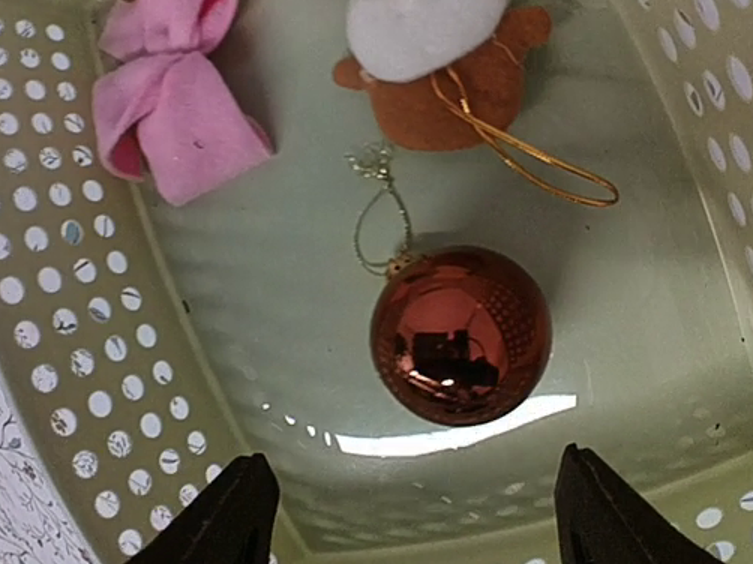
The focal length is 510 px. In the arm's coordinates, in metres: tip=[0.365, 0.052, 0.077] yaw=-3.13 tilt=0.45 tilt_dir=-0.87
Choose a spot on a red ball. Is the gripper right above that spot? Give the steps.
Red ball: pixel (461, 335)
Spot straight below the gripper: (443, 421)
Offset right in the image ≈ 0.004 m
Offset up in the image ≈ 0.022 m
Image right, in the arm's axes = (cos(yaw), sin(yaw)) = (cos(-3.13), sin(-3.13)) = (-1.000, -0.012)
Image up, in the arm's axes = (-sin(yaw), cos(yaw)) = (0.012, -1.000)
Move = offset right · image right + offset up · image up = 0.004 · (-1.000, -0.012) + 0.022 · (0.012, -1.000) = (-0.004, -0.022) m
Target = tip + move = (0.365, 0.052) + (-0.004, -0.022) = (0.361, 0.030) m
Distance to move = √((-0.004)² + (-0.022)²) = 0.022 m
Lined up (within 0.02 m)? 0.022 ≥ 0.02, so no
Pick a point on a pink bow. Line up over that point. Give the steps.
Pink bow: pixel (165, 108)
Spot straight below the gripper: (443, 421)
Offset right in the image ≈ -0.091 m
Offset up in the image ≈ 0.083 m
Image right, in the arm's axes = (cos(yaw), sin(yaw)) = (cos(-3.13), sin(-3.13)) = (-1.000, -0.012)
Image up, in the arm's axes = (-sin(yaw), cos(yaw)) = (0.012, -1.000)
Move = offset right · image right + offset up · image up = -0.091 · (-1.000, -0.012) + 0.083 · (0.012, -1.000) = (0.092, -0.082) m
Target = tip + move = (0.365, 0.052) + (0.092, -0.082) = (0.457, -0.030) m
Distance to move = √(0.092² + (-0.082)²) = 0.123 m
Already lined up (within 0.02 m)? 0.123 ≥ 0.02, so no
